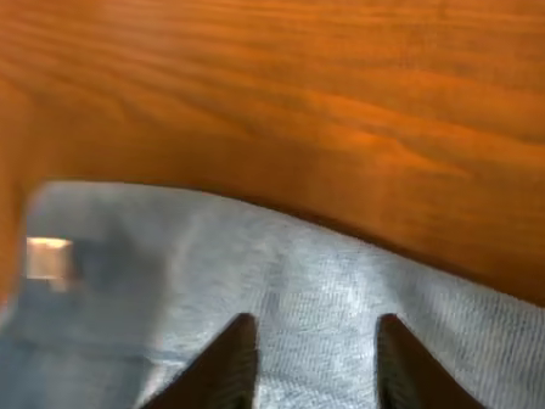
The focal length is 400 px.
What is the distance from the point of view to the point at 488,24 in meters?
0.179

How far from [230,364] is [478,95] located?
163 mm

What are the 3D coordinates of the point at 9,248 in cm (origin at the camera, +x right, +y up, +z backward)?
(-15.5, -2.6, -25.2)

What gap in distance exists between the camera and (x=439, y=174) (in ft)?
0.549

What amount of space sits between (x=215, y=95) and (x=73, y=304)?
135mm

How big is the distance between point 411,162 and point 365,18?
3.49 inches

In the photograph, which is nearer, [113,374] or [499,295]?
[499,295]

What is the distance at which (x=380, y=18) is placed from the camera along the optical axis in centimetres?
20.3

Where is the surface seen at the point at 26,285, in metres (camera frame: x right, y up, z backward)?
(-0.135, -0.045, -0.233)

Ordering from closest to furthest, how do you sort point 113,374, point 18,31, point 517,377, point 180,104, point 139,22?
point 517,377
point 113,374
point 180,104
point 139,22
point 18,31

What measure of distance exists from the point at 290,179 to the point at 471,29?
0.115 meters

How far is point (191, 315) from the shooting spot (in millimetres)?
188

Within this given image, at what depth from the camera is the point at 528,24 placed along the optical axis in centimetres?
17.1

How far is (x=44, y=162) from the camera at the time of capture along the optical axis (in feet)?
0.870

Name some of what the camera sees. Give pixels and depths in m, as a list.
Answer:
- flat cloth (331, 298): 0.167 m

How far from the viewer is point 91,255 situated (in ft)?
0.725

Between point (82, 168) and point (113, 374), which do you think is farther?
point (82, 168)

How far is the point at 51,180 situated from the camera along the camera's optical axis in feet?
0.845
